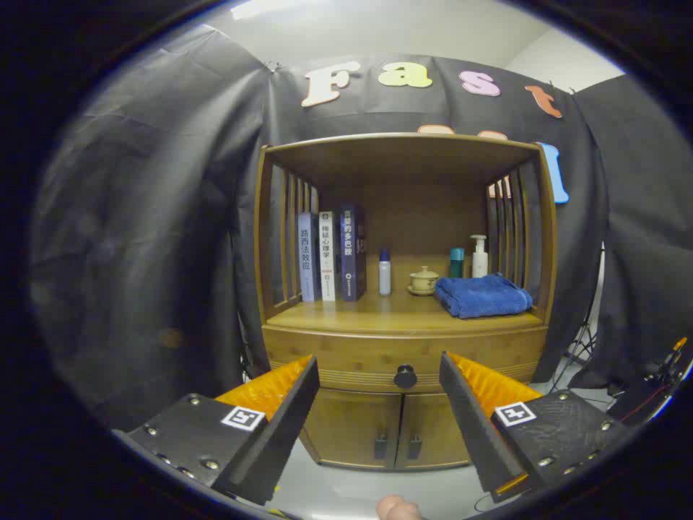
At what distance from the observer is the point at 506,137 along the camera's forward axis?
650 mm

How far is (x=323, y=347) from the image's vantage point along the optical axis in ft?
1.278

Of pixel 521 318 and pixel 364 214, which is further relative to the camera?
pixel 364 214

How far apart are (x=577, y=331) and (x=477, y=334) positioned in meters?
0.879

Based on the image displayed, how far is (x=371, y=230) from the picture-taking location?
730 mm

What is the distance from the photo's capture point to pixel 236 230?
81.8cm

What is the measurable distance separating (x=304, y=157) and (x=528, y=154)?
1.564 ft

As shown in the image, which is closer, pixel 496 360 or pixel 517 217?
pixel 496 360

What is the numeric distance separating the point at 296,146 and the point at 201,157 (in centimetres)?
42.0

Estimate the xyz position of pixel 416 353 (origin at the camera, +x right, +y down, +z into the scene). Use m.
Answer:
(0.114, 0.181, 0.356)

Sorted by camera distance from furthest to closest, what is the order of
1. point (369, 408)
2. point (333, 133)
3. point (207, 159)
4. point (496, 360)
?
1. point (333, 133)
2. point (207, 159)
3. point (369, 408)
4. point (496, 360)

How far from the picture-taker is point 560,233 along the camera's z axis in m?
0.631

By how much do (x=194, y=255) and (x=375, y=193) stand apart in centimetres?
61.9

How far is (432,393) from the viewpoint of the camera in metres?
0.356

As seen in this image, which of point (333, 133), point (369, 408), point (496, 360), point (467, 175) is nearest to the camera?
point (496, 360)

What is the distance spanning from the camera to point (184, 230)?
580 millimetres

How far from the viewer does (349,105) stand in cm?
77.1

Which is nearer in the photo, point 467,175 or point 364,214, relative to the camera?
point 467,175

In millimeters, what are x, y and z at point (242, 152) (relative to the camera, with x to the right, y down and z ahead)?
(-418, -472, 763)

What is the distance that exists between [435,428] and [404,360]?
24.4 centimetres

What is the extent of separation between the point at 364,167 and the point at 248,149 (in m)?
0.557

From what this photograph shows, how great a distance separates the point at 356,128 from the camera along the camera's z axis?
774mm

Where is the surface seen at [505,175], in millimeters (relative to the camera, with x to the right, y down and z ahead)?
(415, -270, 492)
